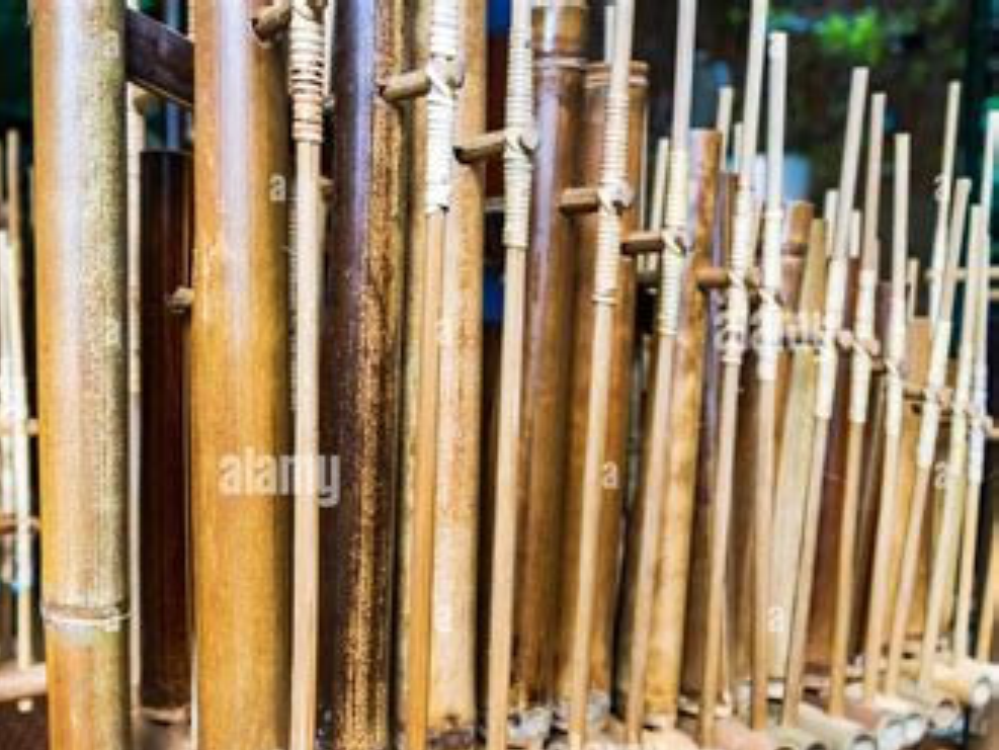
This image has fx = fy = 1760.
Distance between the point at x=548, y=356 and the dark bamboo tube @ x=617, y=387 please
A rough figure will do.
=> 5 cm
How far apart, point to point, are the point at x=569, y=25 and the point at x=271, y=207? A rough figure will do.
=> 23 cm
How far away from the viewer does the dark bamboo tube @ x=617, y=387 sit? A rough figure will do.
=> 101 cm
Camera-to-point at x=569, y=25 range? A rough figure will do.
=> 98 cm
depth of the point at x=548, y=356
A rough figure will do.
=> 99 cm
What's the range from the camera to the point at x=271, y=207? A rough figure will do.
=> 88 cm
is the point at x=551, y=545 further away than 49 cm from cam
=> yep
